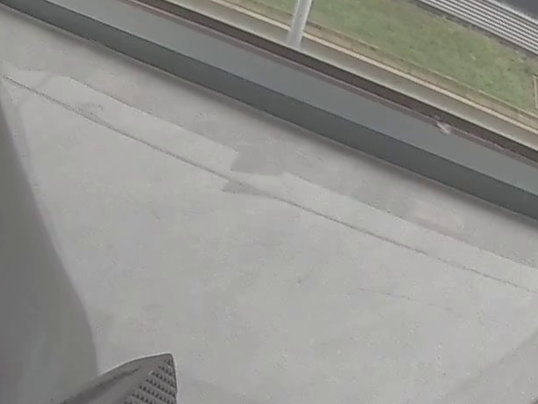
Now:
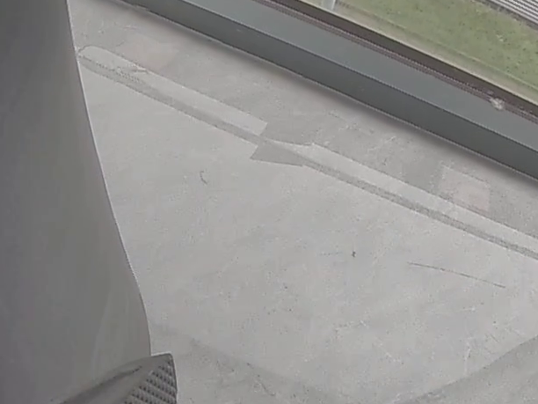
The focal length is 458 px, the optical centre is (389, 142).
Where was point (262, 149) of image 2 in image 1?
[213, 180]
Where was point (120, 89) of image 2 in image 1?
[81, 121]
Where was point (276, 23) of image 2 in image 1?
[230, 53]
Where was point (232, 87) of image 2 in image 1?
[187, 117]
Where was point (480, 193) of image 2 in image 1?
[431, 217]
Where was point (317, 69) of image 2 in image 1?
[270, 98]
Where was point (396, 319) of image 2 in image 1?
[343, 344]
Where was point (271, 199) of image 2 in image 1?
[222, 227]
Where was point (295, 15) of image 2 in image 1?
[250, 45]
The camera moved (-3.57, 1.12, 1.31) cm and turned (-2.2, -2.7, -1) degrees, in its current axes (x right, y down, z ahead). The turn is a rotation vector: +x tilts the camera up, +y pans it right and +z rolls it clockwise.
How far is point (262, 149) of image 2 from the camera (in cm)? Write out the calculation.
Same point in image 1: (213, 180)
Lens distortion: too large to triangulate
Depth ≈ 51.0 cm
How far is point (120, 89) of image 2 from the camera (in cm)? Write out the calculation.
Same point in image 1: (81, 121)
Lens distortion: too large to triangulate
Depth ≈ 49.1 cm
